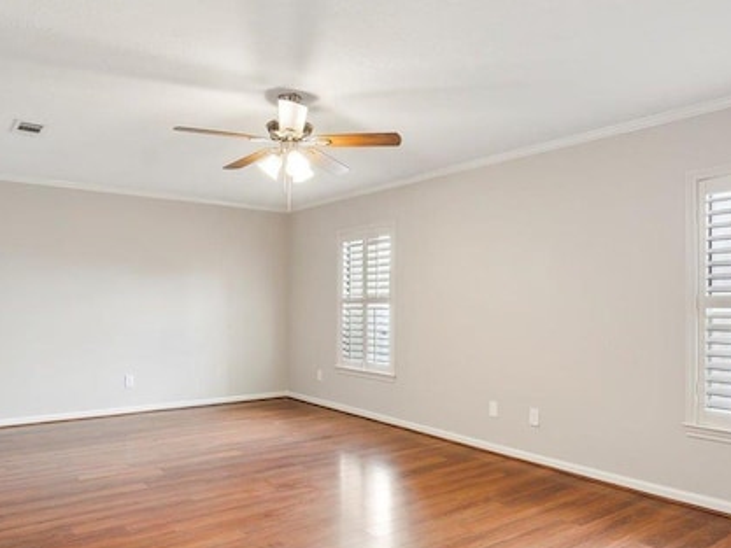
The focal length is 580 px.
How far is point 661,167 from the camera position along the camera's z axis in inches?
150

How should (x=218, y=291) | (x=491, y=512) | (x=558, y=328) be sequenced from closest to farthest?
(x=491, y=512) → (x=558, y=328) → (x=218, y=291)

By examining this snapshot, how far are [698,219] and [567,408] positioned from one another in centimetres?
159

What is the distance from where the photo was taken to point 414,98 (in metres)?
3.58

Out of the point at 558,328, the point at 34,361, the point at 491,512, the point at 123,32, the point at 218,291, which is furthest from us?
the point at 218,291

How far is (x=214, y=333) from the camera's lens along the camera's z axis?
273 inches

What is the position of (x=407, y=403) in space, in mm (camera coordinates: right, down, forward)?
(414, 1287, 5688)

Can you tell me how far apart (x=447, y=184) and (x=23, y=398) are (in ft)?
15.2

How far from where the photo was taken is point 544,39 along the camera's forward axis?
279 cm

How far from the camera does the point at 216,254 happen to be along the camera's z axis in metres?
6.99

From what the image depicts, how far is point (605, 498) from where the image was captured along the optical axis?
3.70 m

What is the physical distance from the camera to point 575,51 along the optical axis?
2923 mm

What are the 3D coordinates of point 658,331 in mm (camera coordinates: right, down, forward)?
(1894, 379, 3762)

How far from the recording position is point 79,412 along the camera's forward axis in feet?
19.7

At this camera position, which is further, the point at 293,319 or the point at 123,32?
the point at 293,319

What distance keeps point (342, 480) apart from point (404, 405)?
1795mm

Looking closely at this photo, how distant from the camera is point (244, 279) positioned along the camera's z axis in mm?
7210

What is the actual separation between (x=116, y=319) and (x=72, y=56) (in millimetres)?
3831

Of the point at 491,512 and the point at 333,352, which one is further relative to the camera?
the point at 333,352

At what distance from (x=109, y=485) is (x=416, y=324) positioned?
298 cm

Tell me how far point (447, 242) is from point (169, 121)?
2.57m

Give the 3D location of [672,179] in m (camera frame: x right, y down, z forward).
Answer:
(1.95, -0.60, 3.75)

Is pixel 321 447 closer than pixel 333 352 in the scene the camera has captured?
Yes
